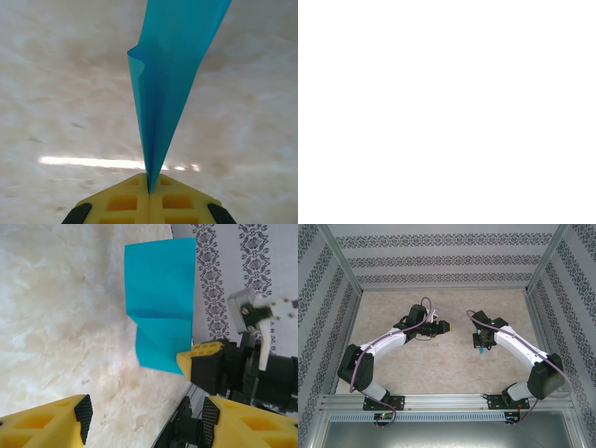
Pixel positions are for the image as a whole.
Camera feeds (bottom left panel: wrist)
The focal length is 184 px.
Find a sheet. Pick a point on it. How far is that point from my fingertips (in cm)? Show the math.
Where the fingertips would meet: pixel (147, 404), depth ~ 9.4 cm
Sheet: pixel (160, 294), depth ~ 23.8 cm
Forward = object depth - fingertip depth = 23.8 - 9.4 = 14.4 cm
Right of the fingertips ~ 1.9 cm
Down from the fingertips ~ -9.0 cm
Straight-line distance = sqrt(forward**2 + right**2 + down**2) = sqrt(14.4**2 + 1.9**2 + (-9.0)**2) = 17.1 cm
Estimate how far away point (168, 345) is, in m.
0.262
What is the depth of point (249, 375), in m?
0.174
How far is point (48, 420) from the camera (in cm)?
7.1
